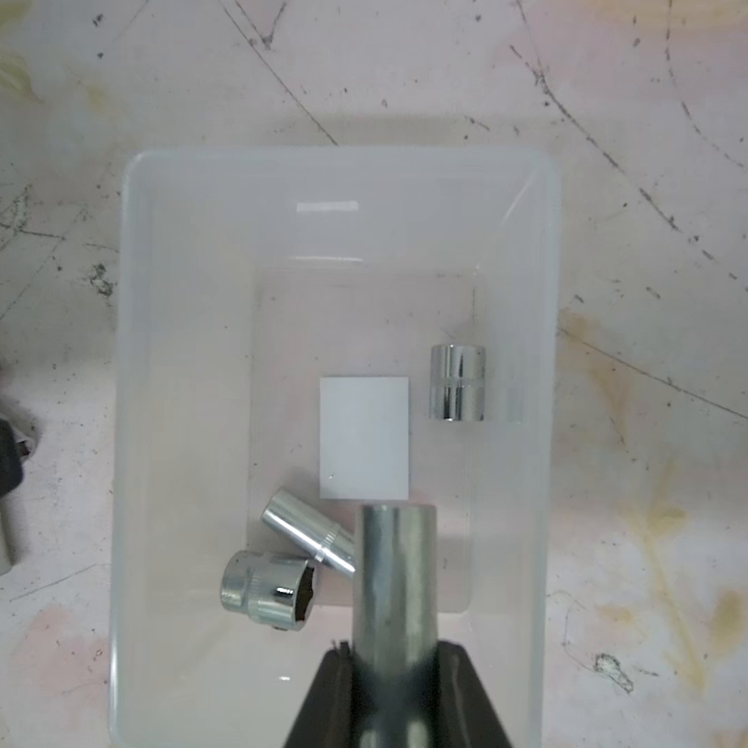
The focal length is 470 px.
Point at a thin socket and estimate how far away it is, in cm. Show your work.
Position in the image: (397, 529)
Edge pixels: (353, 653), (435, 653)
Size in the image = 435 - 353 = 82 px
Real size ≈ 1.5 cm
Depth = focal length * real size / size in the image = 470 * 1.5 / 82 = 8.6 cm
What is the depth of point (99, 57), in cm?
19.1
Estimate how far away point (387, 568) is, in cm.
8.8
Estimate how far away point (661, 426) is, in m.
0.179
